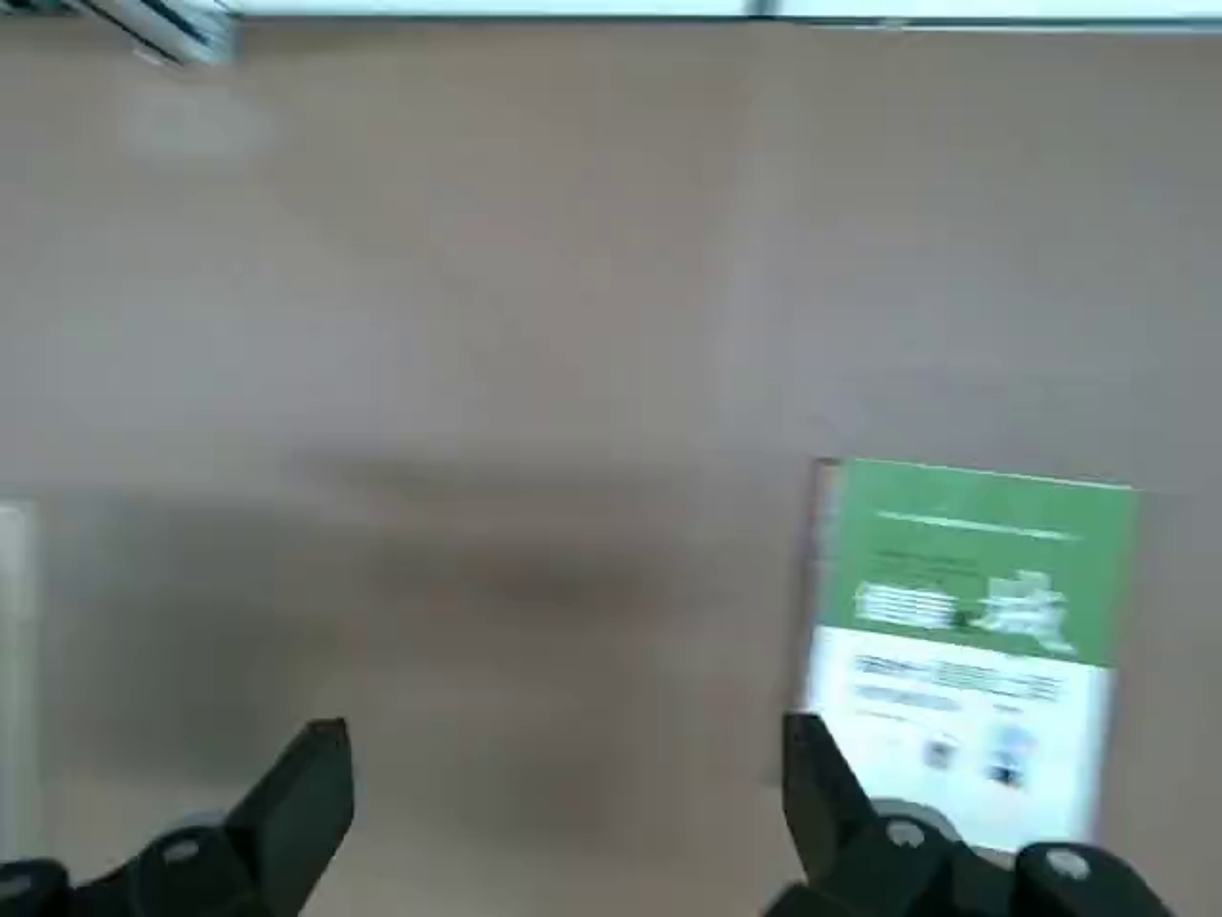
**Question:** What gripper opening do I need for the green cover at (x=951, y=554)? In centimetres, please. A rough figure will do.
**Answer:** 11 cm.

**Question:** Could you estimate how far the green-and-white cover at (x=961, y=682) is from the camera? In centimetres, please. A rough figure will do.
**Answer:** 47 cm.

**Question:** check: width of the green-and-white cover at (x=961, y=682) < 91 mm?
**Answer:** No.

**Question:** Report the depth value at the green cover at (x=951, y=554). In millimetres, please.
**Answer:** 469 mm.

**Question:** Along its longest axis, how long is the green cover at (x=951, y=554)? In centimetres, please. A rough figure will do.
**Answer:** 17 cm.

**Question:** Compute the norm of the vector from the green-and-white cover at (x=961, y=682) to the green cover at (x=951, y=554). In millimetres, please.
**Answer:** 83 mm.

